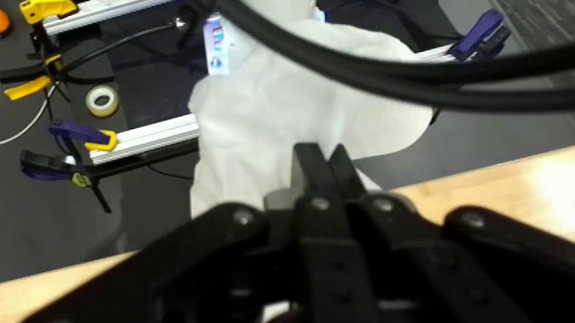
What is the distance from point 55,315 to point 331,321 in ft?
0.145

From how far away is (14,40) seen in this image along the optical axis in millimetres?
1935

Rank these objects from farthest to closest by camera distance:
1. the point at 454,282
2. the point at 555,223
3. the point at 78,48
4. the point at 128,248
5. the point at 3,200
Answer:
the point at 3,200 → the point at 128,248 → the point at 78,48 → the point at 555,223 → the point at 454,282

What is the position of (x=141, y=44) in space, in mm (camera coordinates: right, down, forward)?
(-220, -177, 805)

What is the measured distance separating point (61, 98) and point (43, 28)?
0.131 metres

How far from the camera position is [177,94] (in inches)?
30.74

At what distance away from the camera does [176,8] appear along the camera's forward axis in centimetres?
82.9

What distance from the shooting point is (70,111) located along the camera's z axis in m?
0.839

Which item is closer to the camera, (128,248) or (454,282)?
(454,282)

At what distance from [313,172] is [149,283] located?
63mm

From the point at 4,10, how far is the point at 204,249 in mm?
2239

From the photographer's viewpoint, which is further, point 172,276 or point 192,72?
point 192,72

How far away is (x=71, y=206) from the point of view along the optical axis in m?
1.650

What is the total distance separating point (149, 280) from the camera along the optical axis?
0.098 m

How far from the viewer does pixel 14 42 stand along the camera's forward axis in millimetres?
1932

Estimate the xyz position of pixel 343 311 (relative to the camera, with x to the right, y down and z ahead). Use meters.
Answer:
(0.008, 0.023, 0.089)

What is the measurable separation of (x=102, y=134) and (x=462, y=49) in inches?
20.83

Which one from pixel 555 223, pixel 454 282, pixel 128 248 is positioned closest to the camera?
pixel 454 282

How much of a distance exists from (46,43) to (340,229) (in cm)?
79.1

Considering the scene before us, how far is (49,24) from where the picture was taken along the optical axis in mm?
773

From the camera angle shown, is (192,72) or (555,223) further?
(192,72)

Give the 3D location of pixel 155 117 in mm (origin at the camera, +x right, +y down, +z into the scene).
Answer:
(-186, -62, 763)

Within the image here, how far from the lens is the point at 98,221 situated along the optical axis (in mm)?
1632
